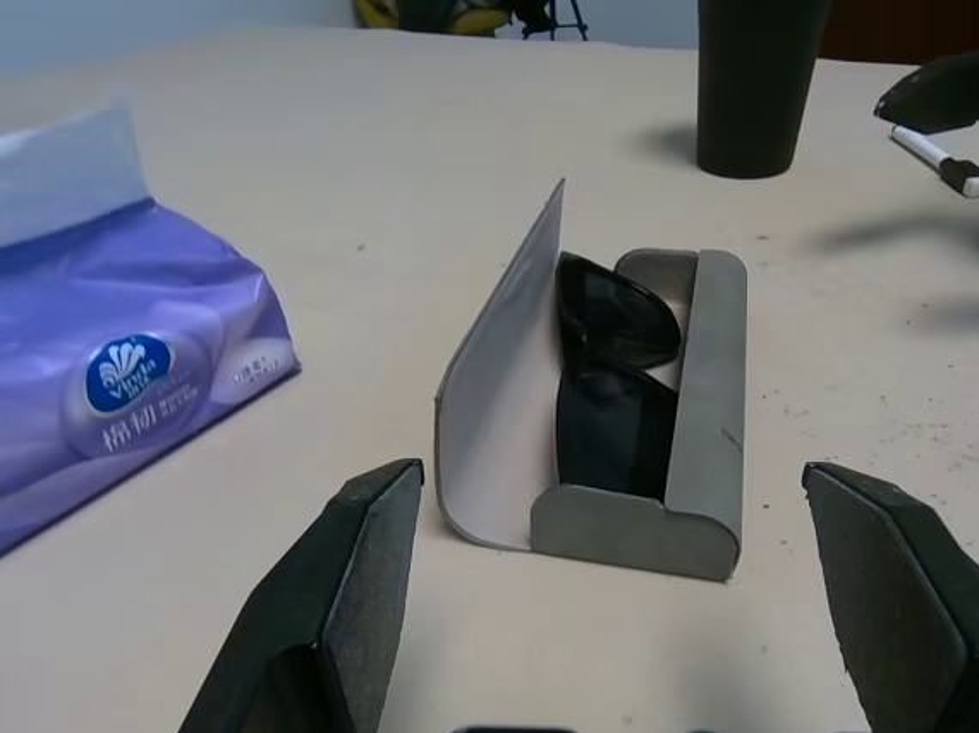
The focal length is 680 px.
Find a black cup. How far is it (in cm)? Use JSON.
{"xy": [754, 88], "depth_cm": 37.6}
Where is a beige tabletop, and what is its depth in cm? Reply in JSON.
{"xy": [344, 189], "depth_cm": 43.1}
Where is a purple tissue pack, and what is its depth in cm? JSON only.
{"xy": [121, 368], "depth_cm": 20.6}
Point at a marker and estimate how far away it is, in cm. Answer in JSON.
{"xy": [942, 160], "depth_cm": 40.2}
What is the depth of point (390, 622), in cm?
10.0
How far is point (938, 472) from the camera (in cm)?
21.1
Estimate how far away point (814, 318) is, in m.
0.28
